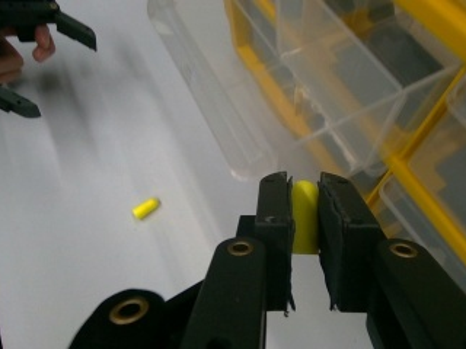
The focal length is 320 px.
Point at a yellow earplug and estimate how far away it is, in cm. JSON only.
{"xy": [303, 215], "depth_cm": 9.1}
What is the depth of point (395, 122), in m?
0.15
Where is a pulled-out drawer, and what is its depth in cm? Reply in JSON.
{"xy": [255, 93], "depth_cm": 38.1}
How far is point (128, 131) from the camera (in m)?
0.36
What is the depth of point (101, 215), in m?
0.32
